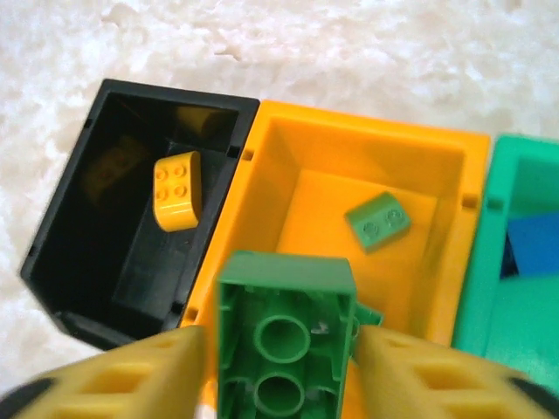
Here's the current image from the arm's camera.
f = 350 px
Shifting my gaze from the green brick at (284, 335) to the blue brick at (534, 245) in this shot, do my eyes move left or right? right
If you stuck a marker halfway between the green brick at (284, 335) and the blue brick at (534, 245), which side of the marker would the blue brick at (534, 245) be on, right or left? right
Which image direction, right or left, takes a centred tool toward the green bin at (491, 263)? right
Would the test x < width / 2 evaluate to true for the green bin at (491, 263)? no
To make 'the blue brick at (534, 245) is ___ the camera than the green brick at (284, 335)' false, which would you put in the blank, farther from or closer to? closer to
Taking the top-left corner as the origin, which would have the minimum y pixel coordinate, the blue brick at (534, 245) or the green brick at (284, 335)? the blue brick
